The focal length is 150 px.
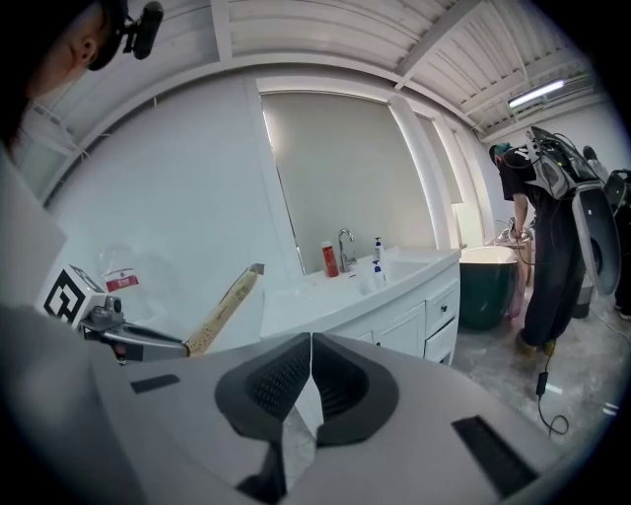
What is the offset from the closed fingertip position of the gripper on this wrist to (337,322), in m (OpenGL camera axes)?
(0.071, -0.137, -0.296)

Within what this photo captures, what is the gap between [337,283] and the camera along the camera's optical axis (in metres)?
0.82

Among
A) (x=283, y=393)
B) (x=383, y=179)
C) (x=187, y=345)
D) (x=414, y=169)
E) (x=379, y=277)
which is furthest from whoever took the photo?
(x=414, y=169)

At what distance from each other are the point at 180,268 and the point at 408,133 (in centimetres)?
251.7

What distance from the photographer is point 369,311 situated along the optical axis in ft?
1.43

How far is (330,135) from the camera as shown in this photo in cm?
110.7

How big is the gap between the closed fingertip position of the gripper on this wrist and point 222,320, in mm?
134

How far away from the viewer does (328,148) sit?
110.0 centimetres

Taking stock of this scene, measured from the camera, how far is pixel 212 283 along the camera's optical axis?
0.75 metres

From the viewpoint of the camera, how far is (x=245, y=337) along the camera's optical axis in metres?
0.79

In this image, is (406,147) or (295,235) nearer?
(295,235)

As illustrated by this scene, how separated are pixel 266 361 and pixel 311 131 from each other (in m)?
1.50

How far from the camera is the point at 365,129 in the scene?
121.4 centimetres

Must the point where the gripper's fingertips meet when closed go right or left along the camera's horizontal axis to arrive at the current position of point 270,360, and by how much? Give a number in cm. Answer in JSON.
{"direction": "left", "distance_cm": 1.7}

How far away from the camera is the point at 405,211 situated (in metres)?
1.33

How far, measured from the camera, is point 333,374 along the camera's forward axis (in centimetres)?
7.7

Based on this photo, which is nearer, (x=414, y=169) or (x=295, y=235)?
(x=295, y=235)

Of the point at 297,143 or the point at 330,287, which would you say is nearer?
the point at 330,287

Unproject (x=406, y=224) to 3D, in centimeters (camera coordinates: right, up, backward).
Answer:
(90.6, 31.1, -132.6)

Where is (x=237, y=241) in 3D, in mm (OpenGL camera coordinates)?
(-444, 83, -787)

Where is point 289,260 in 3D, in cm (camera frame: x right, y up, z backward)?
(-15.3, -3.1, -87.0)

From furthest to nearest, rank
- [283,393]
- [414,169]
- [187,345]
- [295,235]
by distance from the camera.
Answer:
1. [414,169]
2. [295,235]
3. [187,345]
4. [283,393]

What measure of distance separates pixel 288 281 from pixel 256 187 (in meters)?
0.59

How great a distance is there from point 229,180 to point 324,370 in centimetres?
101.0

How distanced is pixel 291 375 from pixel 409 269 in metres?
0.90

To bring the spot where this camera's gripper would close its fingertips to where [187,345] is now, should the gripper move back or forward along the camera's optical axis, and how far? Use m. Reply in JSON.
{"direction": "forward", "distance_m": 0.026}

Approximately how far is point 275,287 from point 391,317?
2.046ft
